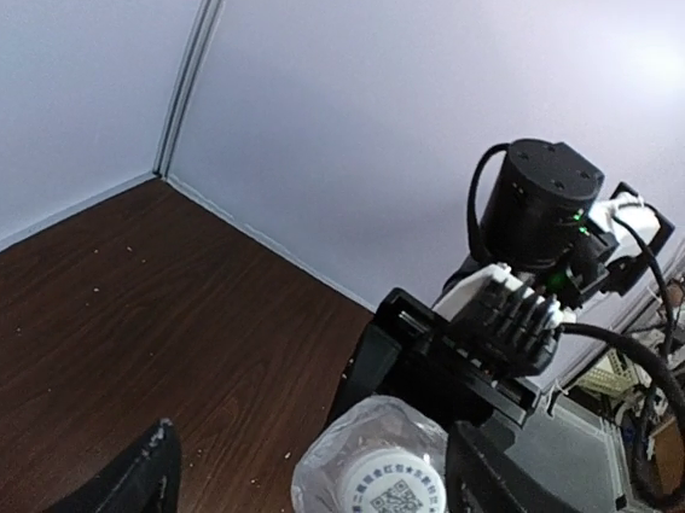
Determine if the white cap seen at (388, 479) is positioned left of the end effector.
Nope
